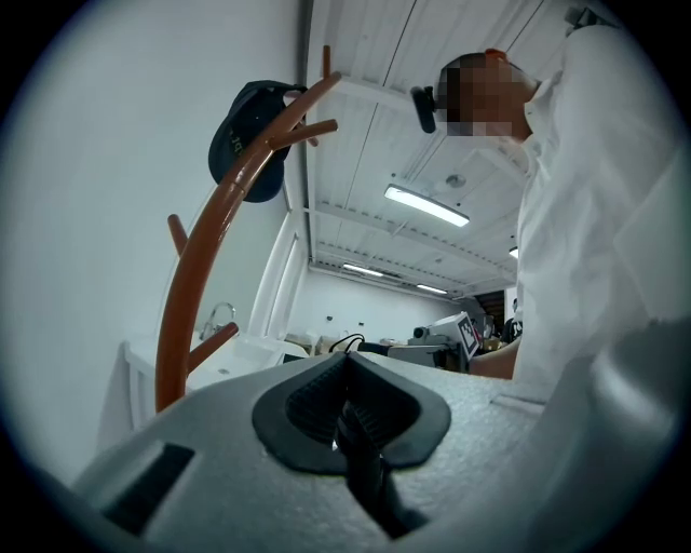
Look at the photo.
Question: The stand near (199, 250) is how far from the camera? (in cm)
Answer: That's 12.2 cm.

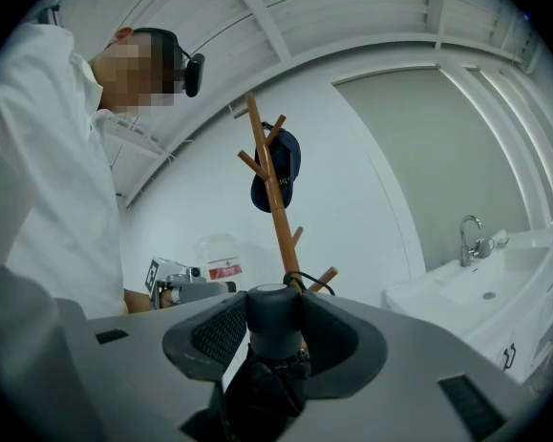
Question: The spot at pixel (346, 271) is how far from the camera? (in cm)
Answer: That's 72.9 cm.

